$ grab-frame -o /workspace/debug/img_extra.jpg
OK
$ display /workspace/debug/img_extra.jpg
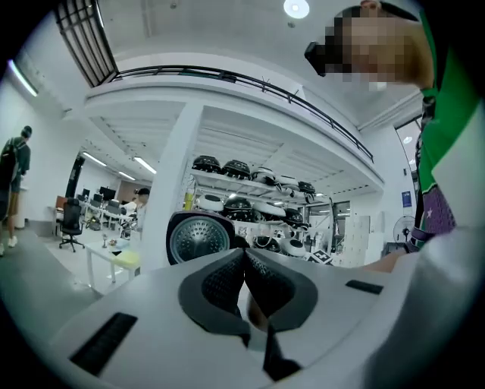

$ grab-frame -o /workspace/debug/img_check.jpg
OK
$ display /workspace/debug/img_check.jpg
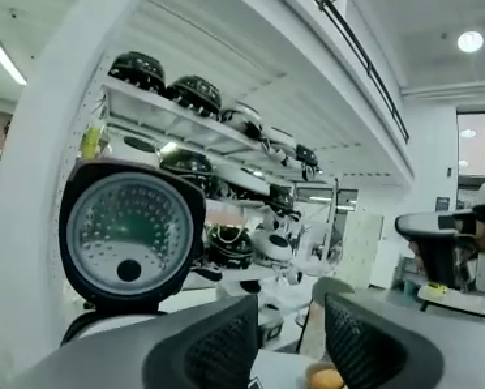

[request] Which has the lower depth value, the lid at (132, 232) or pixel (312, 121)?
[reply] the lid at (132, 232)
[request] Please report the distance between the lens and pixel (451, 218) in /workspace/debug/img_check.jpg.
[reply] around 0.16 m
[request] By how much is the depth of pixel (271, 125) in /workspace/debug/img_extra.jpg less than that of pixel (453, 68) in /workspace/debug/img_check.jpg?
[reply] 1.40 m
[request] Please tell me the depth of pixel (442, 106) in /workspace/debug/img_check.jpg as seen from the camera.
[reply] around 3.17 m
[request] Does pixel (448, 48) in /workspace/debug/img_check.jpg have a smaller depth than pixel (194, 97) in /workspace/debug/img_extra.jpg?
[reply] no
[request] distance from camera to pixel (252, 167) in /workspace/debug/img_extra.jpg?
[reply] around 3.21 m
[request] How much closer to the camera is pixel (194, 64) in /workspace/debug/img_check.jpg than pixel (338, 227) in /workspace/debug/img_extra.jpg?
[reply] 1.95 m
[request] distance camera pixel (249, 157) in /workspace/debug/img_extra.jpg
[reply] around 2.70 m
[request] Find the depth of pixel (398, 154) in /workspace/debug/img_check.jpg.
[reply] around 2.78 m
